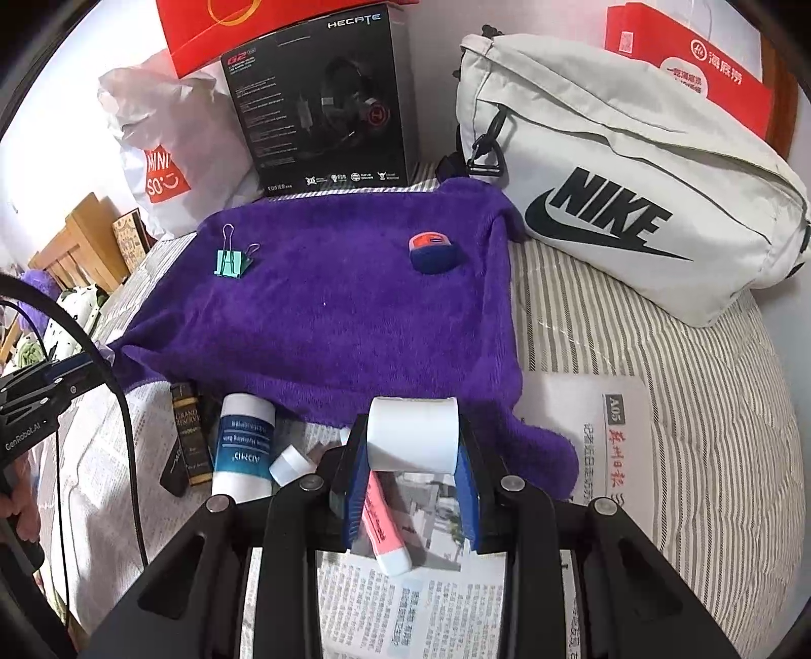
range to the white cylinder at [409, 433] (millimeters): 103
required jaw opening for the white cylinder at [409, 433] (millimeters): 31
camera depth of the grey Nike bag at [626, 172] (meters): 0.157
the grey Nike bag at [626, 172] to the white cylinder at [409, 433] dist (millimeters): 223
